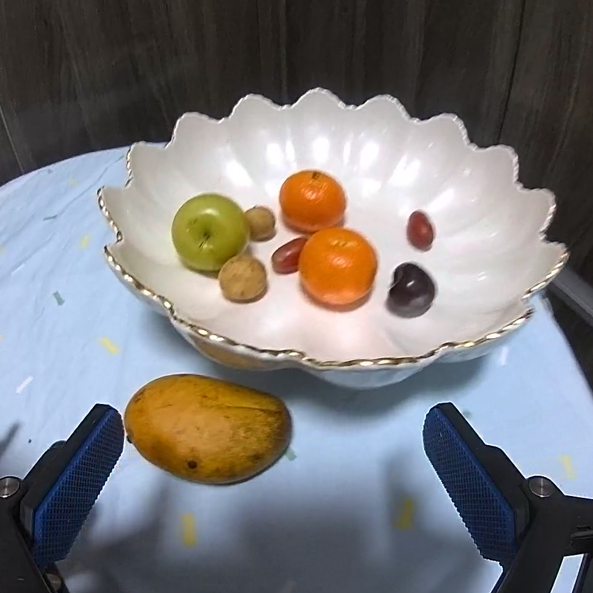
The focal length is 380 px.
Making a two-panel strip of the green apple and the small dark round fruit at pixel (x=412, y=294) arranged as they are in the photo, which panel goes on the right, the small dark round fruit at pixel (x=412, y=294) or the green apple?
the small dark round fruit

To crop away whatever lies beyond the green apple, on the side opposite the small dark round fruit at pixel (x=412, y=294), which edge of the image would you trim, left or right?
left

